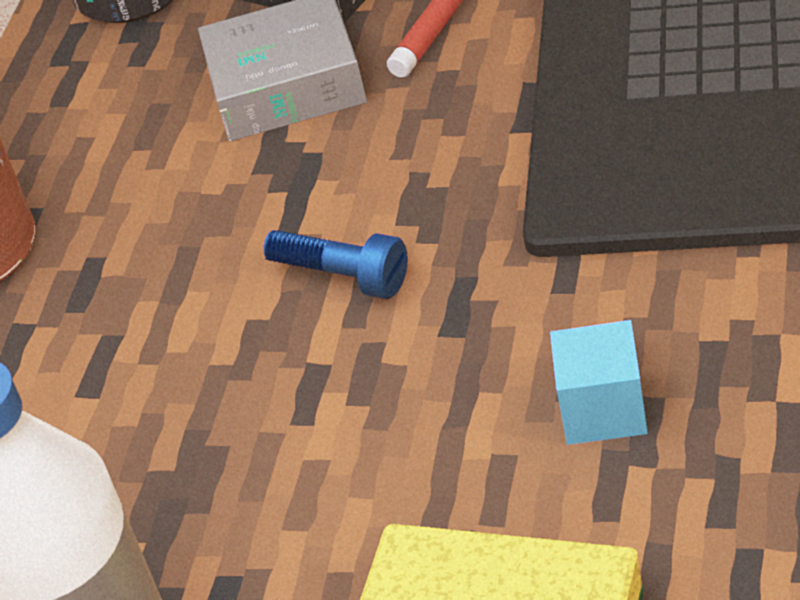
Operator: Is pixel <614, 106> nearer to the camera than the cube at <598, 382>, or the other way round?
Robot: cube at <598, 382>
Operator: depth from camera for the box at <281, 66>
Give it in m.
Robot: 1.080
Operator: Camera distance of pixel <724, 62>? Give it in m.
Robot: 1.043
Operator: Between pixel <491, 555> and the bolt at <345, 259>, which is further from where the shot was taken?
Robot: bolt at <345, 259>
